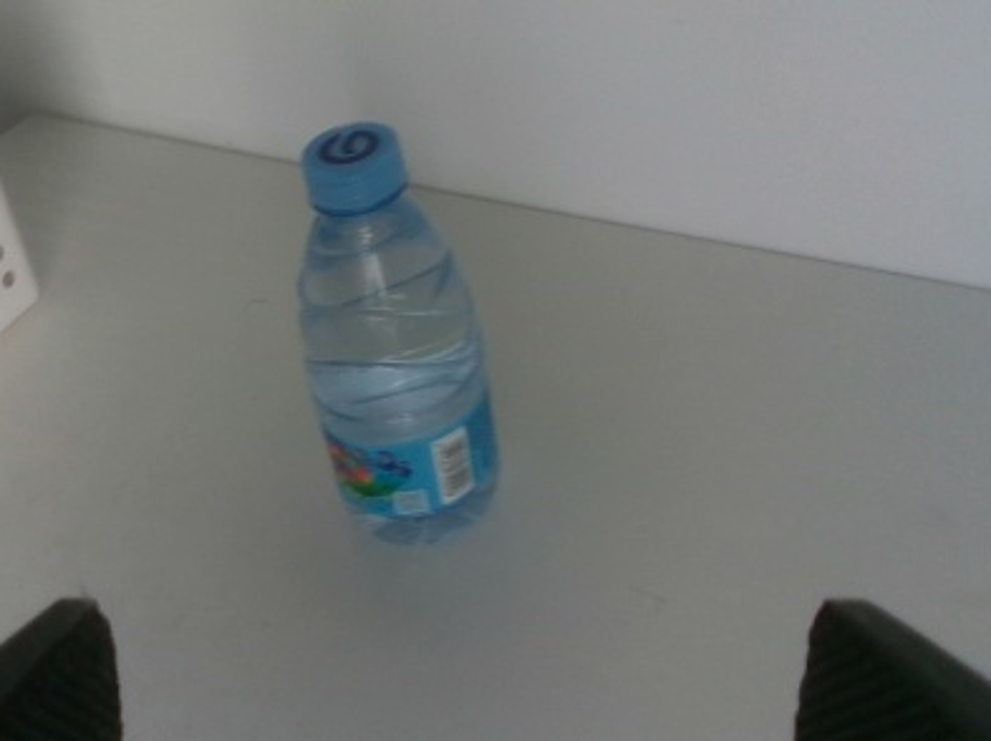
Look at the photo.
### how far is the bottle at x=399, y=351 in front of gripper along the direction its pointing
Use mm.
264 mm.

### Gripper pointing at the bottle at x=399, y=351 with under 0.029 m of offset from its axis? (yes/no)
No.

